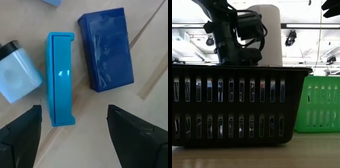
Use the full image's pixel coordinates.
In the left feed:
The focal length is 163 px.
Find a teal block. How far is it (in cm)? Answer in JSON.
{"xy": [60, 93], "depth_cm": 10.4}
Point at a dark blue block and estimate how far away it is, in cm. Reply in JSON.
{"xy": [105, 48], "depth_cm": 12.3}
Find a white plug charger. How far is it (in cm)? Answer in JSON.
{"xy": [10, 73], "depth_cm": 10.3}
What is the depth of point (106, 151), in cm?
15.7
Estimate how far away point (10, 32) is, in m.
0.125
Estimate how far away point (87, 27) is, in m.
0.120
